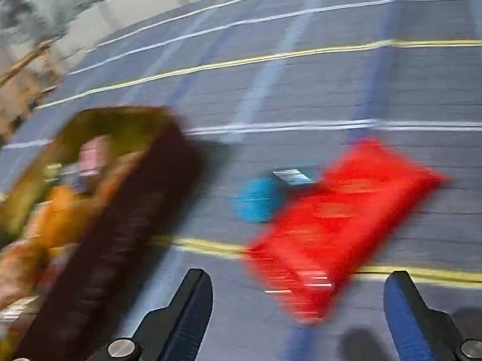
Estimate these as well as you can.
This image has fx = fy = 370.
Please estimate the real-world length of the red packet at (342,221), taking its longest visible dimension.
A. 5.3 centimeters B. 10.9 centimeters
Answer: B
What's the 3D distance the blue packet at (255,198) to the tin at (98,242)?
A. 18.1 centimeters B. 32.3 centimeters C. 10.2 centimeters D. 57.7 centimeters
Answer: C
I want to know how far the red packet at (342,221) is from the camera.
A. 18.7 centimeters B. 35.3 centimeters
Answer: A
